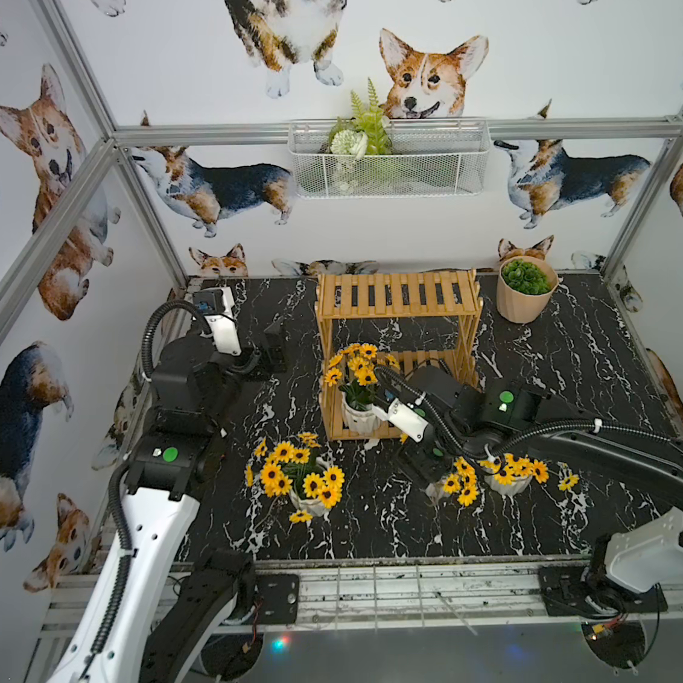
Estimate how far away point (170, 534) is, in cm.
44.9
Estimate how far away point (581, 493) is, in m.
0.870
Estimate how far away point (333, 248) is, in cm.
122.5
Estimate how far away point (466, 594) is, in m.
0.771
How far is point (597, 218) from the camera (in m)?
1.146
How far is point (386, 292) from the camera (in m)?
0.825
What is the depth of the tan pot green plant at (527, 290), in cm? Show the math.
True size ≈ 16.7 cm
Opposite edges: (527, 256), (527, 323)
Apparent size = 323 − 256 = 67 px
Focal length ≈ 450 px
Depth = focal length × true size ÷ apparent size = 450 × 16.7 ÷ 67 = 112.2 cm
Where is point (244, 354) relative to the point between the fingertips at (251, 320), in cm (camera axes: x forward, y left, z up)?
-9.5, -1.6, -4.4
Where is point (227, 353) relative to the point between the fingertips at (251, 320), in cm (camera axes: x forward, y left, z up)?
-9.8, 0.5, -4.2
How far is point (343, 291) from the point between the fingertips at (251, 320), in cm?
19.0
